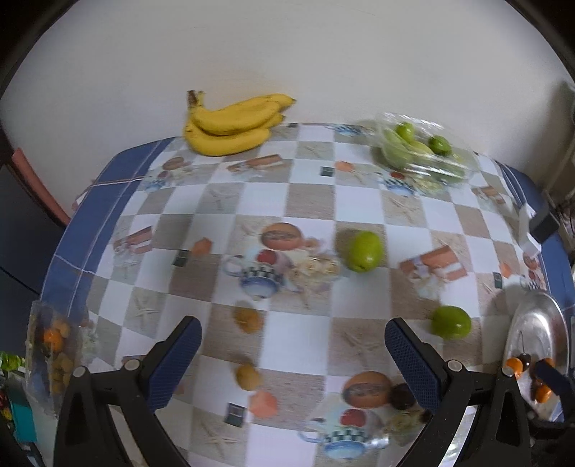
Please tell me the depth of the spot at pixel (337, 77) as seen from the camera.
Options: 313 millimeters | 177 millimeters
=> 313 millimeters
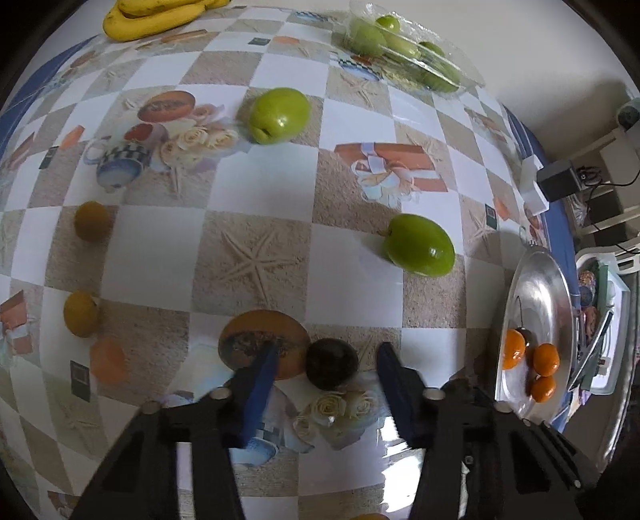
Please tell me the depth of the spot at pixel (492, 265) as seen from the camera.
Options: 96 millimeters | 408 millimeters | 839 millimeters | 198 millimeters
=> 198 millimeters
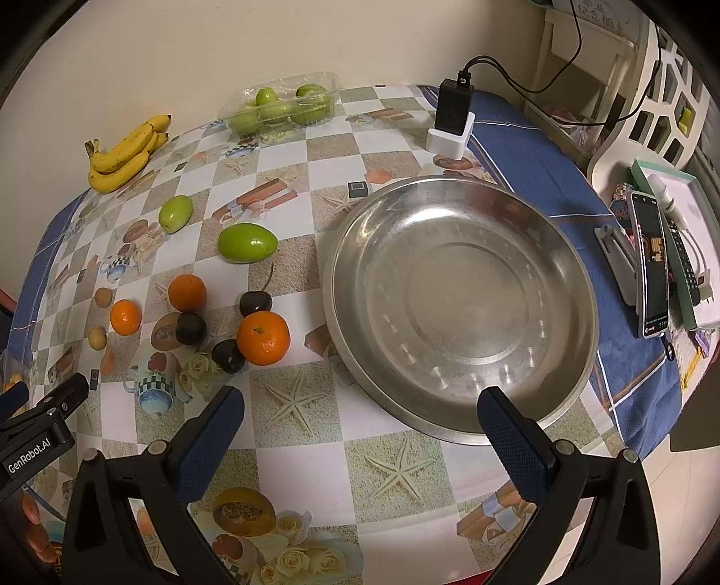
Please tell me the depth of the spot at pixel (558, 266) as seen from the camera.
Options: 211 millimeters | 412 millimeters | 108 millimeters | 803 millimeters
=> 211 millimeters
